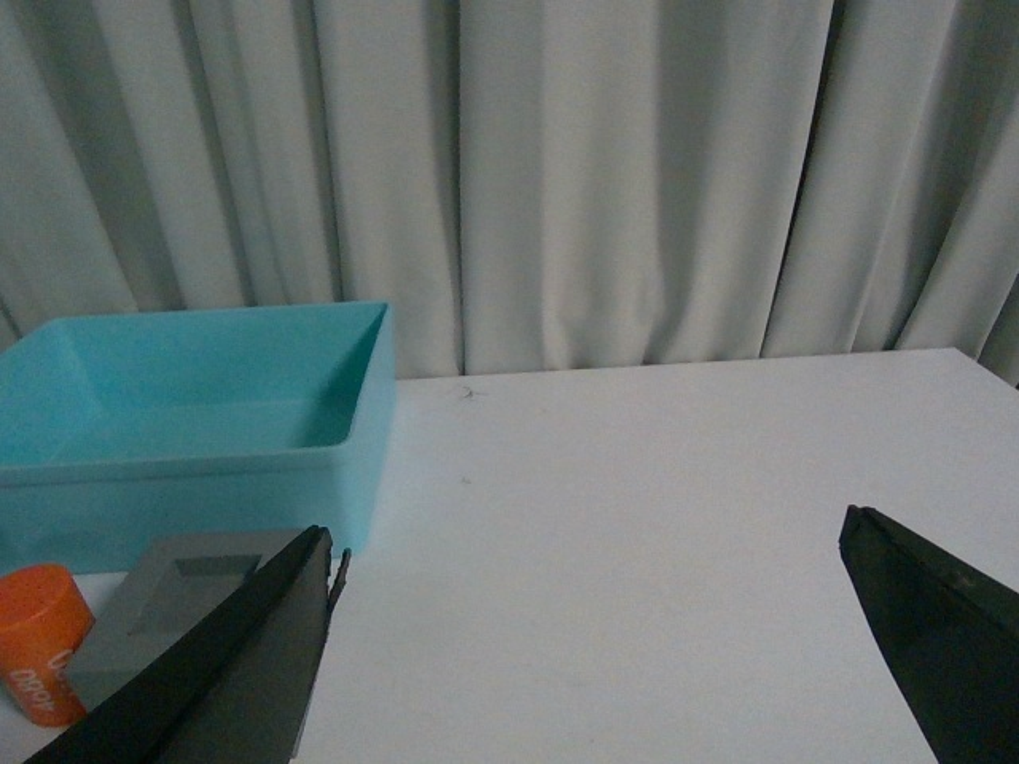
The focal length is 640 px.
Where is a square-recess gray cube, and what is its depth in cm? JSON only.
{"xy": [185, 573], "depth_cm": 35.8}
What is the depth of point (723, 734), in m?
0.342
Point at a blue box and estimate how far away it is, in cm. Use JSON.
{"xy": [150, 425], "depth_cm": 61.2}
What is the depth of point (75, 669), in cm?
30.2
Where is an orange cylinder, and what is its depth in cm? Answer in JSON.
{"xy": [48, 619], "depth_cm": 32.3}
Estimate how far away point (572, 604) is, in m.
0.422
